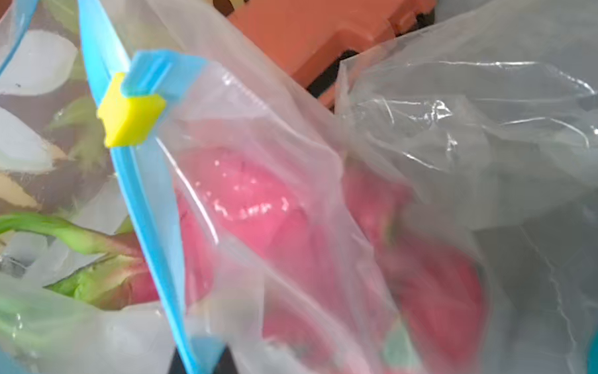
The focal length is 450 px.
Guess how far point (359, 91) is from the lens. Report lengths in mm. It's about 302 mm away.
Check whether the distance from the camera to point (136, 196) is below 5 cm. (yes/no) No.
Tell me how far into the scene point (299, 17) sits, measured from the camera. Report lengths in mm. About 484 mm from the camera.
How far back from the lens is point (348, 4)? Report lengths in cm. The depth is 46.6 cm.
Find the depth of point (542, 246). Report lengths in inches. The camera is 14.4 in from point (542, 246).
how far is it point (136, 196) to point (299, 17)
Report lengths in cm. Just about 43.6 cm.
